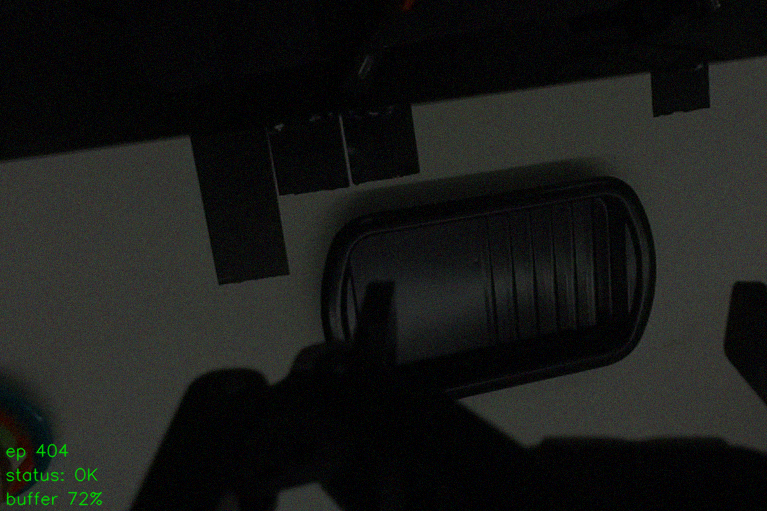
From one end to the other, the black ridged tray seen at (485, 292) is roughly 26 cm.
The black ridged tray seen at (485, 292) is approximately 15 cm in width.
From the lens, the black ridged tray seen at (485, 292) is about 48 cm away.
